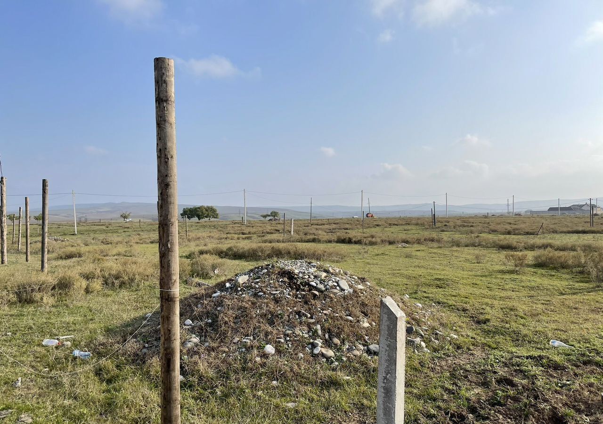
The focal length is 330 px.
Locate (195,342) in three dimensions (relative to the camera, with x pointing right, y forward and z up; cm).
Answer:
(-170, 530, -209)

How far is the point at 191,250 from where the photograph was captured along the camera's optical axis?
63.8 ft

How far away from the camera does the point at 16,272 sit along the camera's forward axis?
34.0 ft

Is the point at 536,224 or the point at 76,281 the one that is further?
the point at 536,224

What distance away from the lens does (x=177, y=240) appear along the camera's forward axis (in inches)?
123

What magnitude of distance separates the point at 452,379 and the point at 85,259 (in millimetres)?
15366

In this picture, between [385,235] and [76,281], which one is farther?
[385,235]

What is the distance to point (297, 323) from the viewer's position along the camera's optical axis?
572 cm

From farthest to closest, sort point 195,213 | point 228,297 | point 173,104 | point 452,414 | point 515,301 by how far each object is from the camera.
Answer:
point 195,213 → point 515,301 → point 228,297 → point 452,414 → point 173,104

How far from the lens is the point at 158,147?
3018 millimetres

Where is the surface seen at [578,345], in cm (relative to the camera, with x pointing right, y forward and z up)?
(464, 553, -223)

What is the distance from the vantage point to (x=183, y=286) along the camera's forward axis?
1011 cm

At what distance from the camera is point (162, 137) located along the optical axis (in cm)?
300

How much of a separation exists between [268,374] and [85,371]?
2.64 meters

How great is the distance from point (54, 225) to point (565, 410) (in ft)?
254

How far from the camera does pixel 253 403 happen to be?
13.2 feet

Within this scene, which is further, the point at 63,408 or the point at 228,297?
the point at 228,297

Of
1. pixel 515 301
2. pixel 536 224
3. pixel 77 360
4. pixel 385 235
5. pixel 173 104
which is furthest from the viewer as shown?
pixel 536 224

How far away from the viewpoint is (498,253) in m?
17.7

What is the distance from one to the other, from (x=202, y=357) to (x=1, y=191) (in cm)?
1449

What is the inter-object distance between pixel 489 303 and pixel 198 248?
1624cm

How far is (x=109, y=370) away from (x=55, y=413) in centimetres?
99

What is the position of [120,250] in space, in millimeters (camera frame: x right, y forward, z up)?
(-10084, 18359, -2164)
